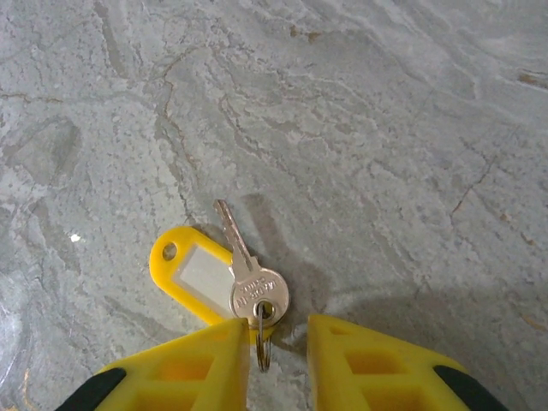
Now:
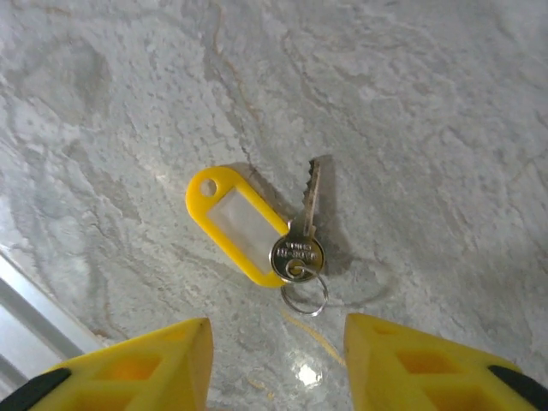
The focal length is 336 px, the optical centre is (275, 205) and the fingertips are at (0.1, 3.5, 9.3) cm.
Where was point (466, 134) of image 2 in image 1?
[394, 166]
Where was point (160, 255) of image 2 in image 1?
[91, 310]
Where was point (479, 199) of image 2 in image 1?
[422, 232]
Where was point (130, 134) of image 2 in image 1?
[87, 189]
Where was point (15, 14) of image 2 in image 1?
[24, 105]
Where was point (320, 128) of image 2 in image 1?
[251, 171]
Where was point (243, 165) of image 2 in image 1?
[180, 211]
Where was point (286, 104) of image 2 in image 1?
[221, 152]
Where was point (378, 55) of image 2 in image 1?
[301, 105]
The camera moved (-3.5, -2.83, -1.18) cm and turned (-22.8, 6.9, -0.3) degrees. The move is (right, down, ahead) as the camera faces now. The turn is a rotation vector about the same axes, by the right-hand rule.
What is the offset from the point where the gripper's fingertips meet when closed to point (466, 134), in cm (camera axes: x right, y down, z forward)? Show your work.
Same point in image 1: (394, 166)
Lens distortion: small
With the camera's turn undone = (394, 166) rotated by (22.8, -6.9, 0.3) degrees = (363, 21)
Shift in y = 21 - 134 = -113 px
Pixels from centre = 21 - 205 = -184 px
Depth = (focal length × move down - pixels from centre × move ahead) / shift = (336 × (-2.83) - (-184) × (-1.18)) / (-113) = (-950.88 - 217.12) / (-113) = -1168 / (-113) = 10.3 cm
Right of the camera = (x - centre x) × depth / focal length = (466 - 275) × 10.3 / 336 = 5.9 cm
Down from the camera = (y - centre y) × depth / focal length = (134 - 205) × 10.3 / 336 = -2.2 cm
Offset = (right, down, depth) - fingertips = (5.9, -2.2, 10.3) - (0.1, 3.5, 9.3) = (5.8, -5.7, 1.0) cm
Between the fingers? no
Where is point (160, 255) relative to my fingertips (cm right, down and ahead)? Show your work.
Same point in image 1: (91, 310)
Lens distortion: small
With the camera's turn undone = (91, 310) rotated by (22.8, -6.9, 0.3) degrees = (44, 174)
Shift in x = 44 - 160 = -116 px
Pixels from centre = 44 - 275 = -231 px
Depth = (focal length × move right - pixels from centre × move ahead) / shift = (336 × (-3.5) - (-231) × (-1.18)) / (-116) = (-1176 - 272.58) / (-116) = -1448.58 / (-116) = 12.5 cm
Right of the camera = (x - centre x) × depth / focal length = (160 - 275) × 12.5 / 336 = -4.3 cm
Down from the camera = (y - centre y) × depth / focal length = (255 - 205) × 12.5 / 336 = 1.9 cm
Offset = (right, down, depth) - fingertips = (-4.3, 1.9, 12.5) - (0.1, 3.5, 9.3) = (-4.4, -1.6, 3.2) cm
Between the fingers? no
